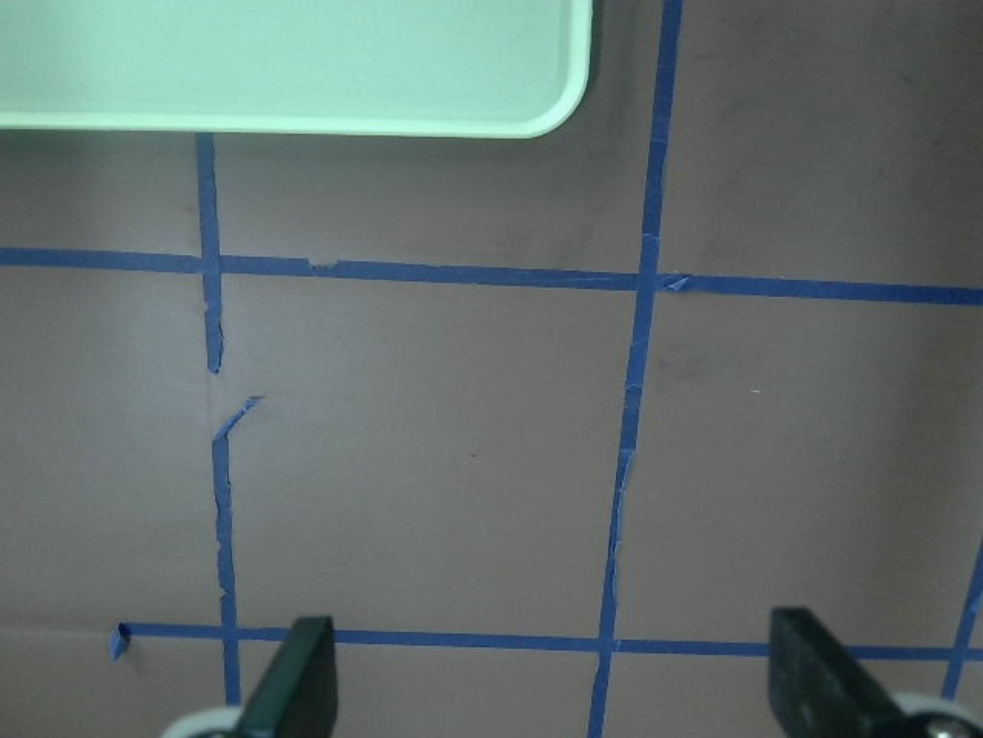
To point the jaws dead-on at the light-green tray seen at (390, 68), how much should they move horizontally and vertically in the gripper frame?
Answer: left: 6.8 centimeters, up: 19.2 centimeters
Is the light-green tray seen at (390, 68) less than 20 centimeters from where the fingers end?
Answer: no
